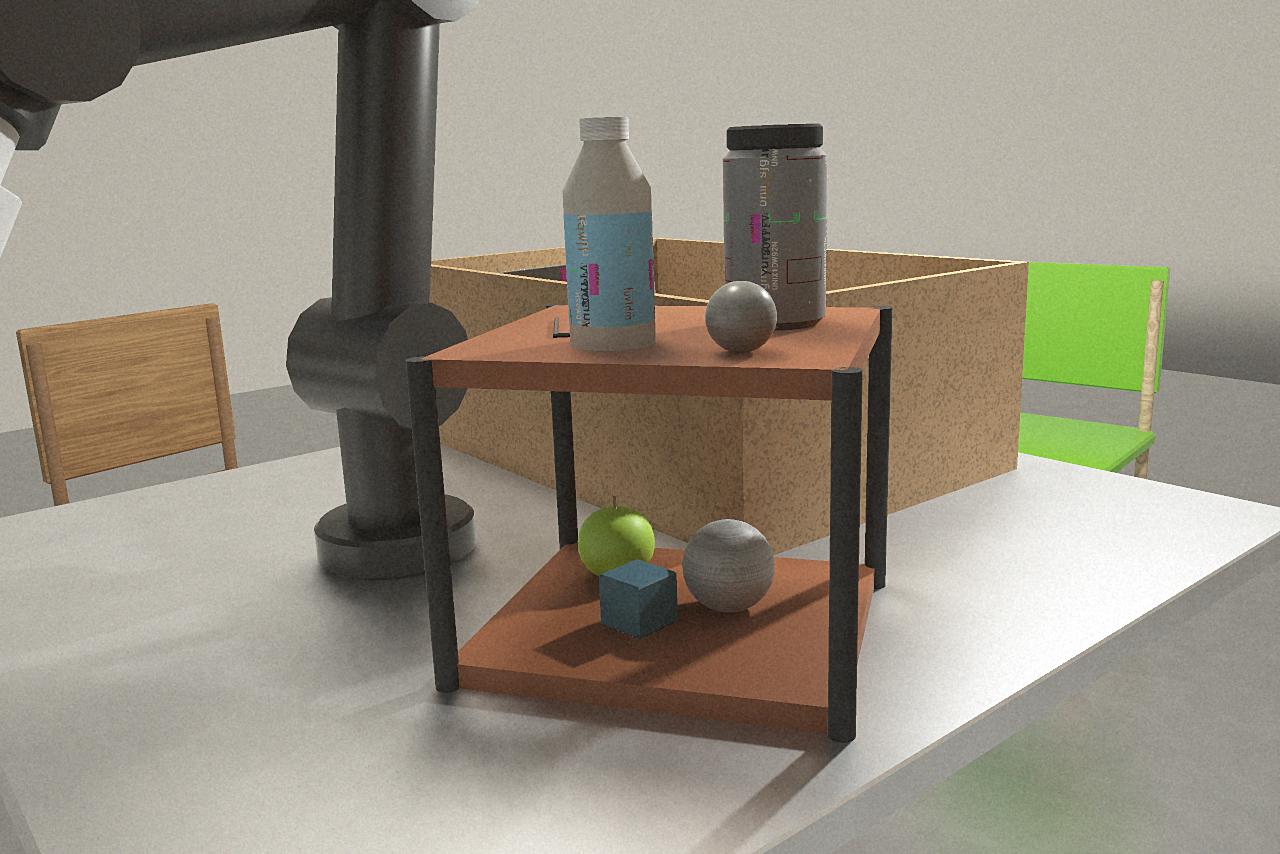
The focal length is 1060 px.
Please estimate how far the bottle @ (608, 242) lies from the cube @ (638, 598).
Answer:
0.242 m.
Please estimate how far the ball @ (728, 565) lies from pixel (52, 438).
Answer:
1.916 m.
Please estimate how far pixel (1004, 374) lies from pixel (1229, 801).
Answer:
1.266 m.
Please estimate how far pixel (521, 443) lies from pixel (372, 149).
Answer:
0.398 m.
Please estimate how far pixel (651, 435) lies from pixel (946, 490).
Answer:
0.315 m.
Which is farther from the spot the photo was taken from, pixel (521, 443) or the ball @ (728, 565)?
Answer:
Pixel (521, 443).
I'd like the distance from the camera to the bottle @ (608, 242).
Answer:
0.643 m.
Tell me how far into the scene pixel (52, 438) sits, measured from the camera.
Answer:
2.173 m.
